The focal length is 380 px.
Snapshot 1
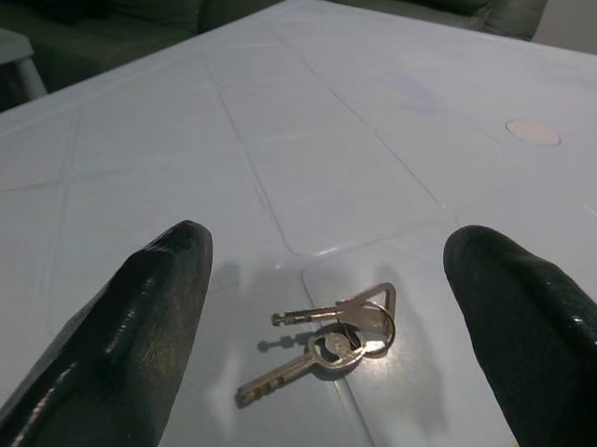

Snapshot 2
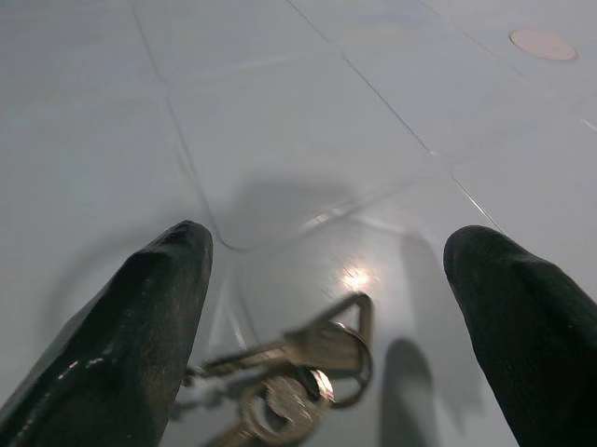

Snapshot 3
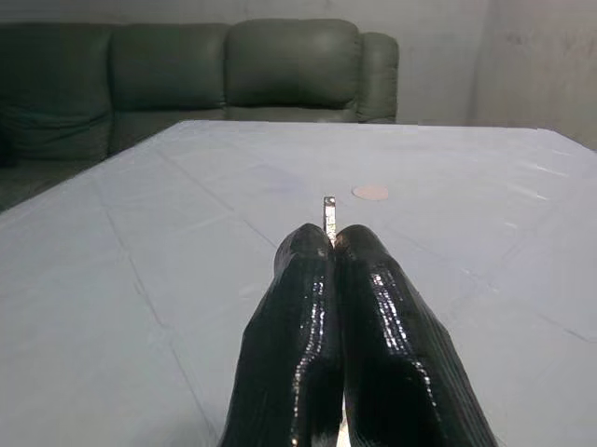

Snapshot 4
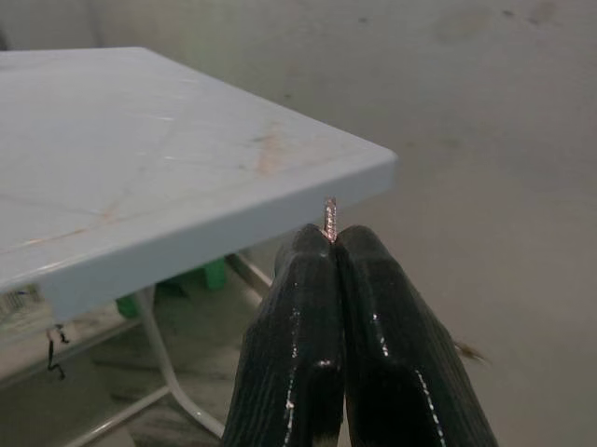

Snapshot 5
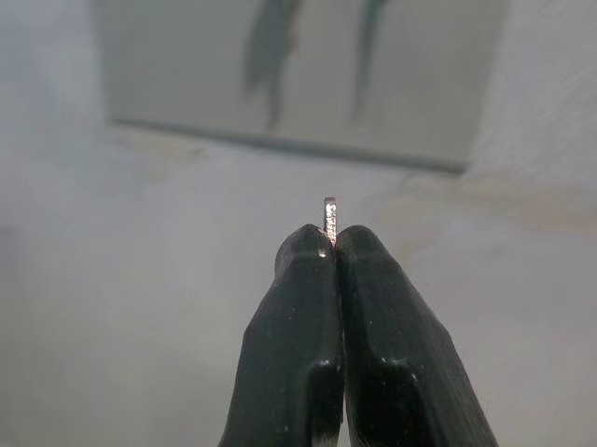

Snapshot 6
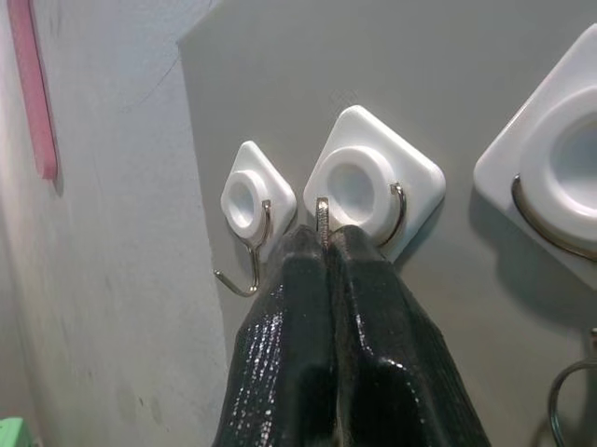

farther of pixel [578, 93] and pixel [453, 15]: Pixel [453, 15]
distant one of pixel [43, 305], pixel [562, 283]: Pixel [43, 305]
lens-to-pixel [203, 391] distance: 11 inches
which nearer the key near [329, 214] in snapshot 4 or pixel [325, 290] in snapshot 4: Pixel [325, 290] in snapshot 4
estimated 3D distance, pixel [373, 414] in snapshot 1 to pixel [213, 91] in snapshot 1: 12 inches
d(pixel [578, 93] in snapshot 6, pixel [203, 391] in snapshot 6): 11 inches
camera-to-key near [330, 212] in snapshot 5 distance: 4 inches
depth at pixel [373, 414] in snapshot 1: 6 inches
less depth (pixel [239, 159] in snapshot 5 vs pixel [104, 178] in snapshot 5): Pixel [239, 159] in snapshot 5
